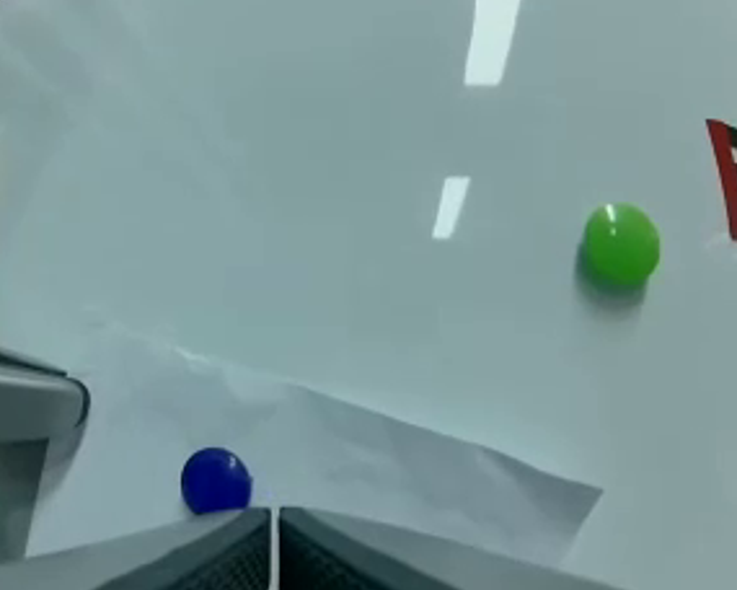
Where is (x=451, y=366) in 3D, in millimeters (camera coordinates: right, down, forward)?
(30, 26, 144)

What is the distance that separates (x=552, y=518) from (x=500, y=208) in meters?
0.12

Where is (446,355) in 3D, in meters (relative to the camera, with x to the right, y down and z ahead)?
(0.029, 0.022, 0.145)

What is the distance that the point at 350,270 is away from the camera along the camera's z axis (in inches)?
6.06

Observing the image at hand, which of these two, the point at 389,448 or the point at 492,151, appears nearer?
the point at 389,448

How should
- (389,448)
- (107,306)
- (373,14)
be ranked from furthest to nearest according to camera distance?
1. (373,14)
2. (107,306)
3. (389,448)

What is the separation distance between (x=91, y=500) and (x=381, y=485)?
0.439 ft

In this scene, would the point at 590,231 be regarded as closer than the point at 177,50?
Yes

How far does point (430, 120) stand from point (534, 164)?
1.84 inches

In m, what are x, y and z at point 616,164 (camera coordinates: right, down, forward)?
(0.106, -0.054, 0.155)

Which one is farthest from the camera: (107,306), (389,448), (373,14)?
(373,14)

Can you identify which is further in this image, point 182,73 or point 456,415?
point 182,73

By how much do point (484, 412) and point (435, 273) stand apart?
0.177 ft

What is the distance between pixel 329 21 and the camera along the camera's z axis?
184 millimetres

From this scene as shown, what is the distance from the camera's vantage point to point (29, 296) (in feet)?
0.54

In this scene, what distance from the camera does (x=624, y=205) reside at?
145 millimetres

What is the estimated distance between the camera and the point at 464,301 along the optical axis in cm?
14.8

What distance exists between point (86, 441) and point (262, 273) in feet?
0.38

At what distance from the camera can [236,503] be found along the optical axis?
0.13 metres

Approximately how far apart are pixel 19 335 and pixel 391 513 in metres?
0.21

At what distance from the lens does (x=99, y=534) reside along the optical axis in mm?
134

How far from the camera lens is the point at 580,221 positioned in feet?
0.50

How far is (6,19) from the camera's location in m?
0.24
